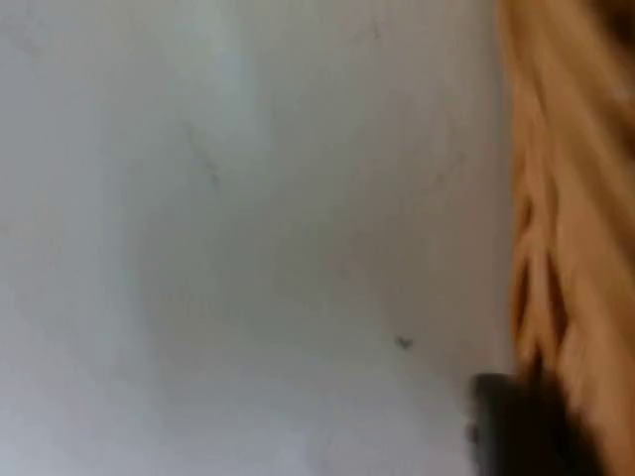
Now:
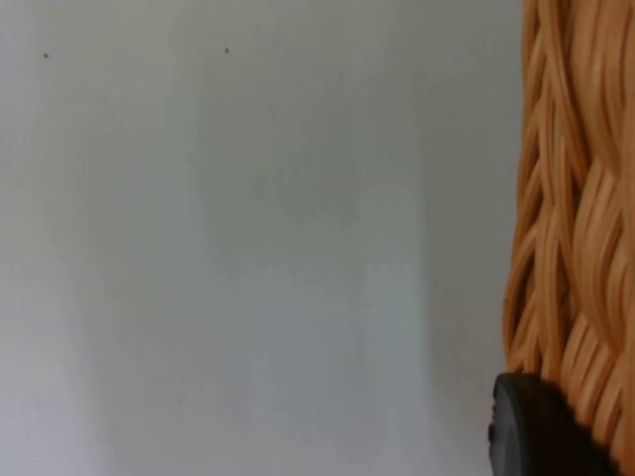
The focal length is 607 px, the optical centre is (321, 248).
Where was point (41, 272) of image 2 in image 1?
out of view
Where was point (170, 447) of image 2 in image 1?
out of view
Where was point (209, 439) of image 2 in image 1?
out of view
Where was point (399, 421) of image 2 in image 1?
out of view
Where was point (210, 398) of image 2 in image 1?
out of view
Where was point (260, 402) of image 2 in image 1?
out of view
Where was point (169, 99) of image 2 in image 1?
out of view
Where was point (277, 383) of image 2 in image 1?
out of view
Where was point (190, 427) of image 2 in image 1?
out of view
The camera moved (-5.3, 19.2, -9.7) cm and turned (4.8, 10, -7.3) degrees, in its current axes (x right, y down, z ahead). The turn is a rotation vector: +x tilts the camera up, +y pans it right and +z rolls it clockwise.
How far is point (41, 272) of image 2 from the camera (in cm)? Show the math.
Match in image 1: out of view, so can't triangulate
Estimated depth ≈ 18.7 cm
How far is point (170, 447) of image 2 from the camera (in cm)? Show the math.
Match in image 1: out of view, so can't triangulate
Estimated depth ≈ 21.0 cm
